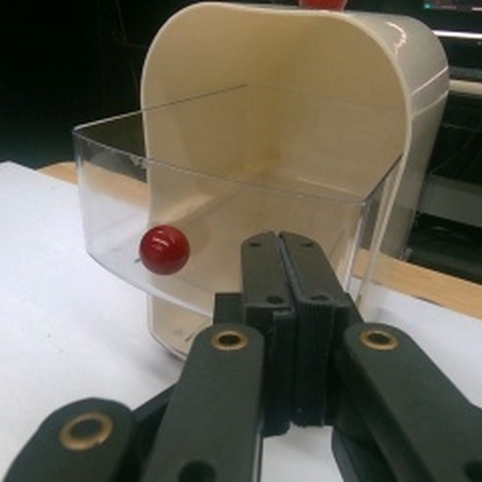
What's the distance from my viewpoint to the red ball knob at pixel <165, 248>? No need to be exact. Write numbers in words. fifteen centimetres
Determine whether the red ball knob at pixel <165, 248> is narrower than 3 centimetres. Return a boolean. true
